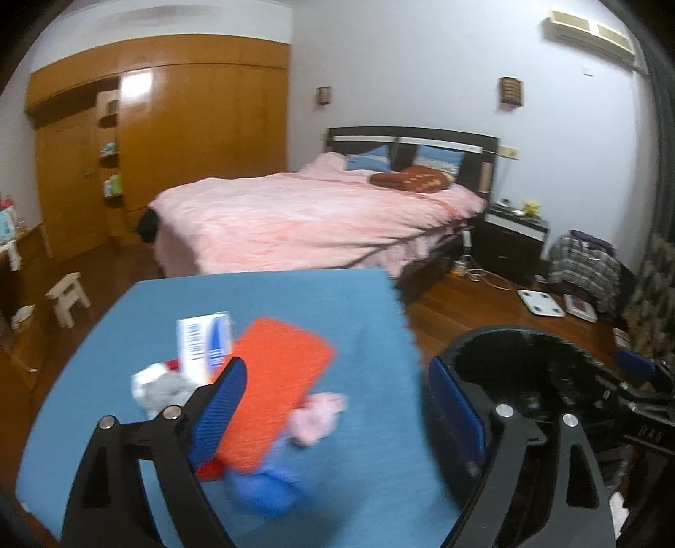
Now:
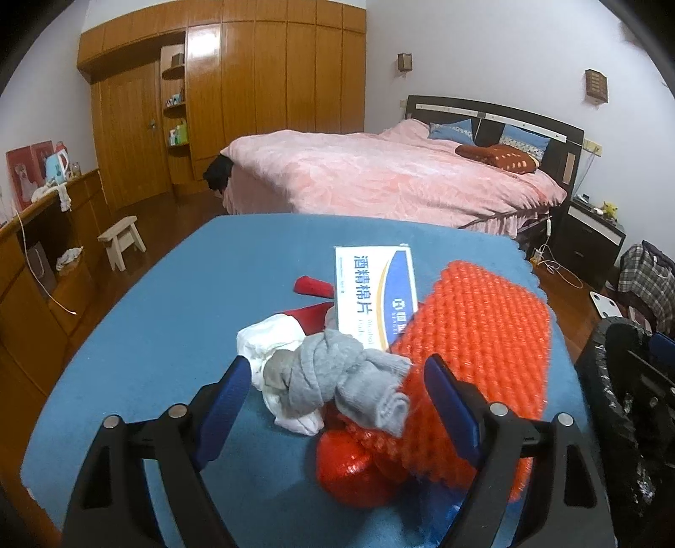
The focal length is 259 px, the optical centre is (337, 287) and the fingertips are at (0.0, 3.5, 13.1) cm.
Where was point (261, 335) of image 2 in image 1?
[142, 377]
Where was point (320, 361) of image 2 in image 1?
[160, 388]
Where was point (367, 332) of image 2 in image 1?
[198, 371]
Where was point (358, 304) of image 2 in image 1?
[192, 355]
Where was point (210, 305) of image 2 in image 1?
[128, 360]
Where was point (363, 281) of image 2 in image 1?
[196, 340]
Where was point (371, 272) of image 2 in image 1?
[202, 333]
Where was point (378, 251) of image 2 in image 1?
[207, 319]
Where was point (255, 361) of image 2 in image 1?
[138, 391]
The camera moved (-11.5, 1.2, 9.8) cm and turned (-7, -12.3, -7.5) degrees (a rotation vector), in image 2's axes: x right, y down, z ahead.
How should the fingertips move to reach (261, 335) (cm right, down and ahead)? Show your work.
In image 1: (142, 377)
Lens distortion: too large to triangulate
Depth by eye ≈ 16.0 cm
Right of the camera ≈ -4.9 cm
Down from the camera ≈ 3.1 cm
Offset = (right, down, depth) - fingertips = (-4.9, 3.1, 16.0) - (0.0, 3.5, 13.1) = (-4.9, -0.4, 2.9) cm
Would closing now pinch that exact spot? no
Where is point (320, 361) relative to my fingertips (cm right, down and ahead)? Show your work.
In image 1: (160, 388)
Lens distortion: too large to triangulate
Depth by eye ≈ 11.9 cm
Right of the camera = (x - centre x) * depth / focal length = (320 - 337) * 11.9 / 259 = -0.8 cm
Down from the camera = (y - centre y) * depth / focal length = (361 - 287) * 11.9 / 259 = 3.4 cm
Offset = (right, down, depth) - fingertips = (-0.8, 3.4, 11.9) - (0.0, 3.5, 13.1) = (-0.8, -0.1, -1.2) cm
Would closing now pinch that exact spot? yes
